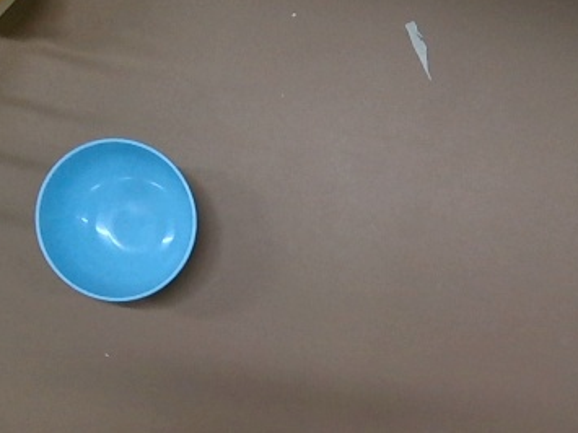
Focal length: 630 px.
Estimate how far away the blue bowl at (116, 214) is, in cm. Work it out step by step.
Real size ≈ 13.5 cm
Edge pixels: (116, 139), (116, 300)
Size in the image = 300 − 139 = 161 px
Depth = focal length × real size ÷ size in the image = 630 × 13.5 ÷ 161 = 52.8 cm
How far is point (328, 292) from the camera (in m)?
0.574
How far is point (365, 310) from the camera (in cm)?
57.5
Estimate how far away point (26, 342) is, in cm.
57.7
